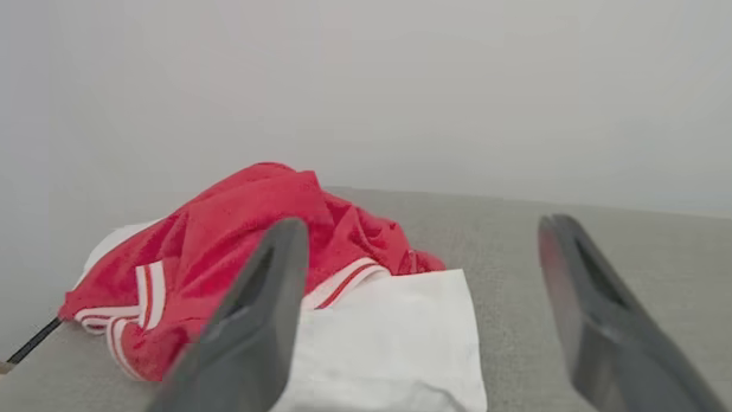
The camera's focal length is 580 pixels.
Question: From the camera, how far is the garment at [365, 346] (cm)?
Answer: About 28.7 centimetres.

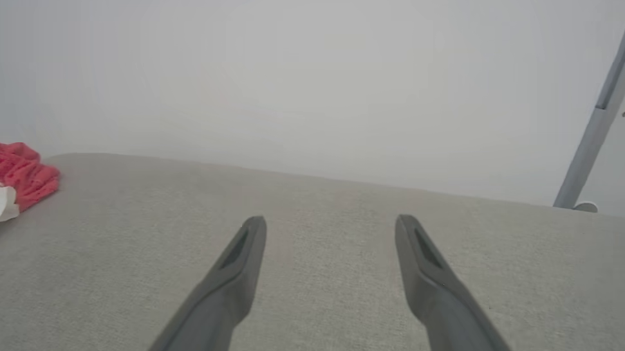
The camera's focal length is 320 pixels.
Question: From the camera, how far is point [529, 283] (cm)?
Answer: About 29.0 centimetres.

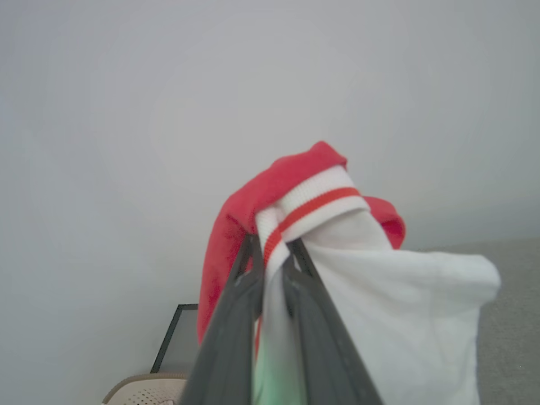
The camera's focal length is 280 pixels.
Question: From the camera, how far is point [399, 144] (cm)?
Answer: About 41.0 centimetres.

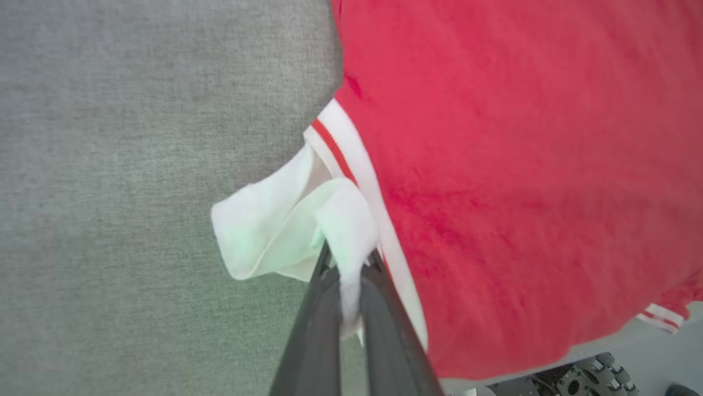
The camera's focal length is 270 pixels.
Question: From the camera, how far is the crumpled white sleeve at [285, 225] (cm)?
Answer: About 10.6 centimetres.

